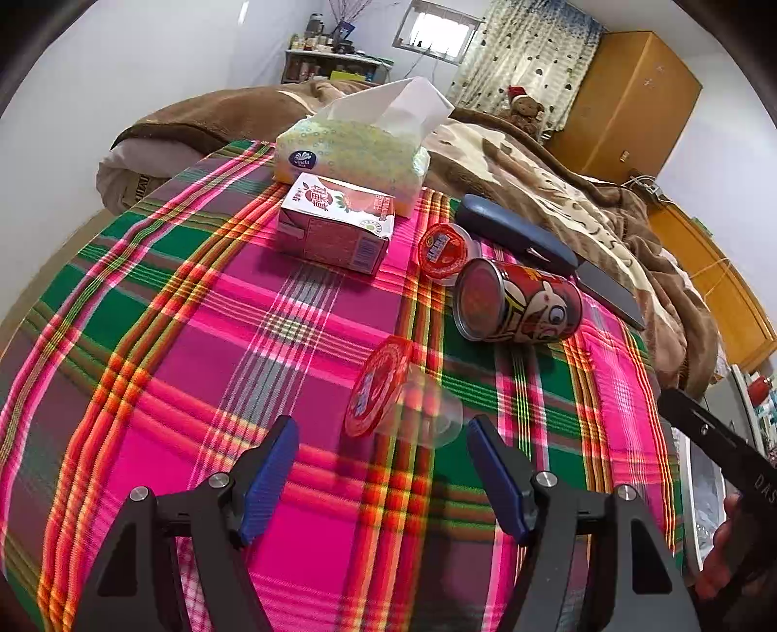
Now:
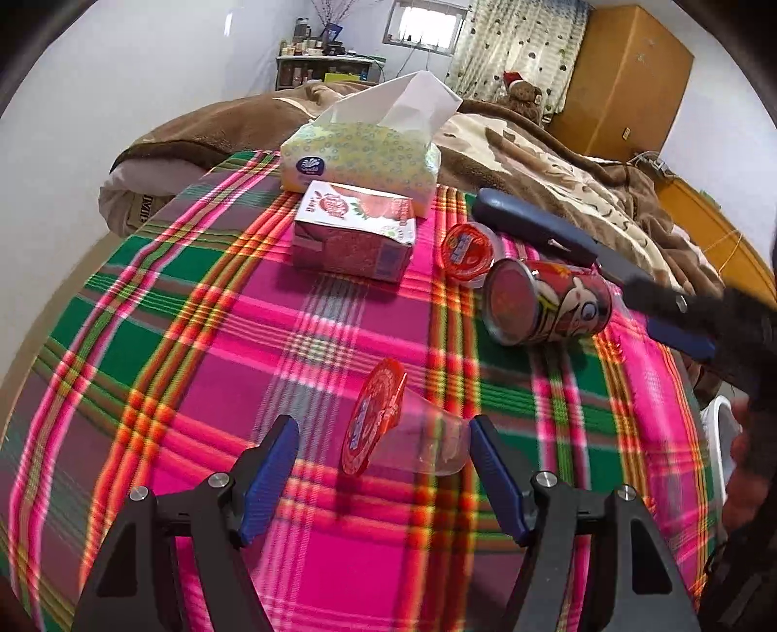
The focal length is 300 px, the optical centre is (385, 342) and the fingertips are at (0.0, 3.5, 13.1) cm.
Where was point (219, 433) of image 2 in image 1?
[190, 398]
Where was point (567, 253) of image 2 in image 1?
[546, 263]
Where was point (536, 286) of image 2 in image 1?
[504, 286]
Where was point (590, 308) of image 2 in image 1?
[558, 313]
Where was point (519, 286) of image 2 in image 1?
[488, 285]
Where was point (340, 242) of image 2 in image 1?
[321, 232]
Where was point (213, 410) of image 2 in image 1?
[187, 377]
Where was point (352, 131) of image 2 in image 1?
[347, 129]
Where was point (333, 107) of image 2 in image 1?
[332, 104]
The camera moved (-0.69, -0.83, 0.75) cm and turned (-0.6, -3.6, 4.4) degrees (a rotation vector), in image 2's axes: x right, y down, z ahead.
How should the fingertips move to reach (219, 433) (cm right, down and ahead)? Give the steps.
Same point in image 1: (190, 398)
Lens distortion: large, but it has little effect on this depth
Without the rotation = (190, 398) rotated by (0.6, 3.6, -4.4) degrees = (221, 406)
Shift in y = 406 − 433 = -27 px
Pixels from centre = 406 − 342 = 64 px
Depth = (focal length × move down − pixels from centre × move ahead) / shift = (300 × (-0.83) − 64 × 0.75) / (-27) = (-249 − 48) / (-27) = -297 / (-27) = 11.0 cm
Right of the camera ≈ -7.1 cm
Down from the camera ≈ 3.9 cm
From the fingertips = (right, down, depth) − fingertips = (-7.1, 3.9, 11.0) − (0.0, 3.5, 13.1) = (-7.1, 0.4, -2.1) cm
Between the fingers? no
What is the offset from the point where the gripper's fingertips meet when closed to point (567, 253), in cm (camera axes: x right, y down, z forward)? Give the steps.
Same point in image 1: (546, 263)
Lens distortion: too large to triangulate
Depth by eye ≈ 25.3 cm
Right of the camera ≈ 18.5 cm
Down from the camera ≈ -9.0 cm
From the fingertips = (right, down, depth) − fingertips = (18.5, -9.0, 25.3) − (0.0, 3.5, 13.1) = (18.5, -12.5, 12.2) cm
Between the fingers? no
